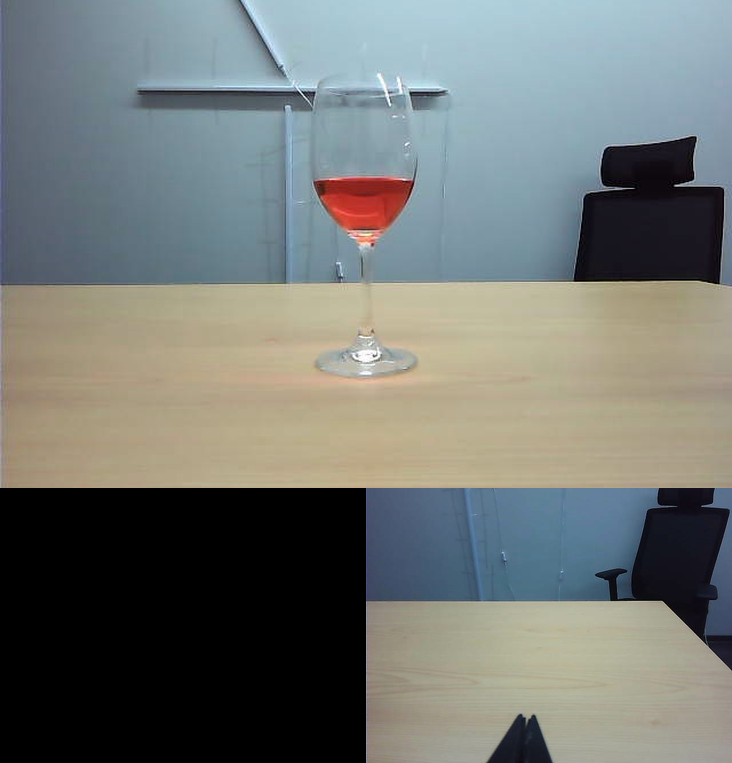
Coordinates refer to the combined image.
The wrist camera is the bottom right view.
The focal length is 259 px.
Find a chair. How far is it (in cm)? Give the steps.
Position in the image: (677, 551)
Edge pixels: (637, 553), (715, 563)
Size in the image = √((715 - 637)² + (563 - 553)²) = 79 px
Real size ≈ 43.4 cm
Depth = focal length × real size / size in the image = 259 × 43.4 / 79 = 142.3 cm
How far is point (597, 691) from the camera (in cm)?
37.4
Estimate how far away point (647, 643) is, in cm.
50.0
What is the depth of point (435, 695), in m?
0.37
